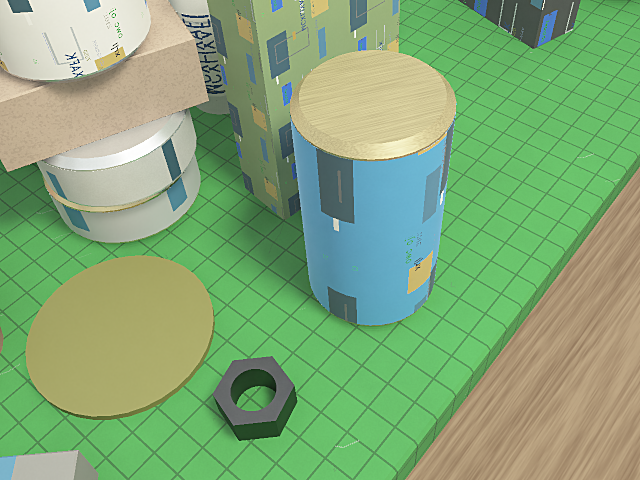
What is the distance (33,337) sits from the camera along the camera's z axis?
34.1 centimetres

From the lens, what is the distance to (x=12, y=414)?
0.32 metres

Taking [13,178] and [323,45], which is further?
[13,178]

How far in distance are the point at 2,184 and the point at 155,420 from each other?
0.20 metres

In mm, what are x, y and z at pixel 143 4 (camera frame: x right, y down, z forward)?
(-81, -108, 309)

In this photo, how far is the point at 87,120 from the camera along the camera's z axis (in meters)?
0.32

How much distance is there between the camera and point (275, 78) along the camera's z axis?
1.032ft

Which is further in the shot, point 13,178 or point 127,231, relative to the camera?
point 13,178

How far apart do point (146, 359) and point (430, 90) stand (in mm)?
186

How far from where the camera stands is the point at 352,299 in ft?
1.05

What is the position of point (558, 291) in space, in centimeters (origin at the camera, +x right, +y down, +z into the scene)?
(42.4, 9.1, 119.2)

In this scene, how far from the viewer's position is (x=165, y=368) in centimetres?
32.5

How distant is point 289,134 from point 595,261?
1030 millimetres

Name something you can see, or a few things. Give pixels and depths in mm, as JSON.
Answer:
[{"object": "can", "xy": [372, 181], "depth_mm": 255}, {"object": "nut", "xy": [246, 380], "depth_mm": 314}]

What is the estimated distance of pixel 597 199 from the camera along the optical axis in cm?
38.4

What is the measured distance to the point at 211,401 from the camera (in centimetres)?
31.7

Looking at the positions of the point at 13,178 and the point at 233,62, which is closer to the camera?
the point at 233,62

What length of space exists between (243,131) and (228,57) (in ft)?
0.15
